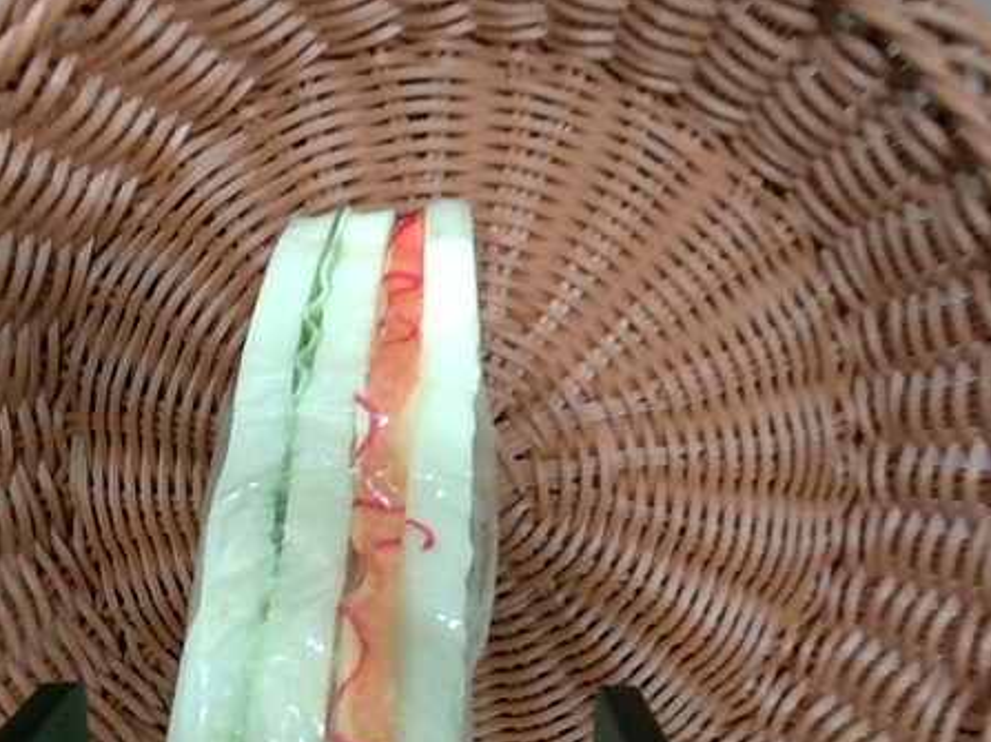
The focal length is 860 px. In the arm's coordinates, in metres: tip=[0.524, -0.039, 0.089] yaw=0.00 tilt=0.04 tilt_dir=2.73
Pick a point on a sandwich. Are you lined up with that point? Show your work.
Sandwich: at (340, 612)
Spot straight below the gripper: (347, 698)
Error right in the image: about 0.001 m
Error up in the image: about 0.022 m
Image right, in the arm's axes = (cos(yaw), sin(yaw)) = (cos(0.00), sin(0.00)) = (1.000, 0.000)
Image up, in the arm's axes = (-sin(yaw), cos(yaw)) = (0.000, 1.000)
Move = error right * image right + error up * image up = 0.001 * (1.000, 0.000) + 0.022 * (0.000, 1.000) = (0.001, 0.022) m
Target = tip + move = (0.524, -0.039) + (0.001, 0.022) = (0.525, -0.017) m
Distance to move = sqrt(0.001^2 + 0.022^2) = 0.022 m
Lined up (within 0.02 m)? 0.022 >= 0.02, so no
